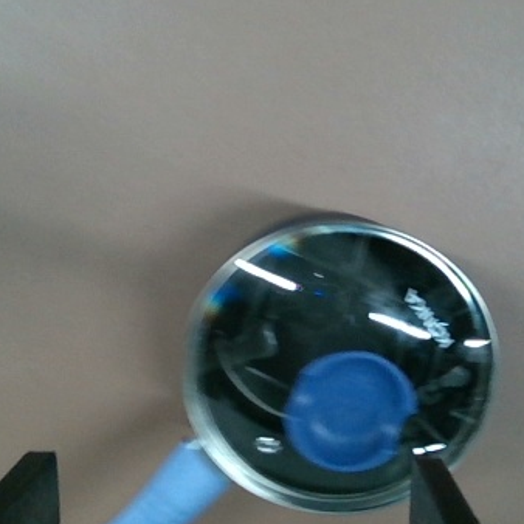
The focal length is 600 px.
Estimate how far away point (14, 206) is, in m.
0.397
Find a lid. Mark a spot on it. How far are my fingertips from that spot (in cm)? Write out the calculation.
Where the fingertips would meet: pixel (235, 491), depth ≈ 16.4 cm
Lid: pixel (341, 358), depth ≈ 28.4 cm
Forward = object depth - fingertip depth = 28.4 - 16.4 = 12.0 cm
Right of the fingertips ≈ 4.3 cm
Down from the fingertips ≈ -1.7 cm
Distance = √(forward² + right² + down²) = √(12.0² + 4.3² + (-1.7)²) = 12.9 cm
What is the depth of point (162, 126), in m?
0.385
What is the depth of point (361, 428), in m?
0.289
